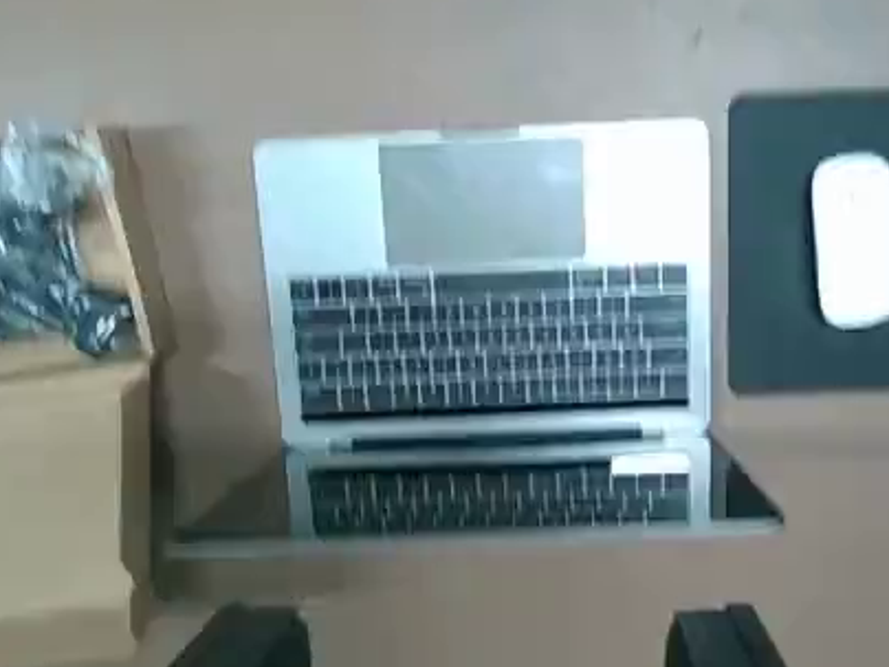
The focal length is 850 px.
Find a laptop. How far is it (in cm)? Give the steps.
Position in the image: (489, 300)
Endpoints: (273, 343), (710, 321)
Span in pixels = √((710 - 273)² + (343 - 321)²) = 438 px
Physical span ≈ 30.8 cm
Depth = focal length × physical span / span in pixels = 850 × 30.8 / 438 = 59.8 cm
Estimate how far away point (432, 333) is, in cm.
59.8
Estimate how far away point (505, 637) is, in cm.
64.8
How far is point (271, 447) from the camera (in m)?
0.619
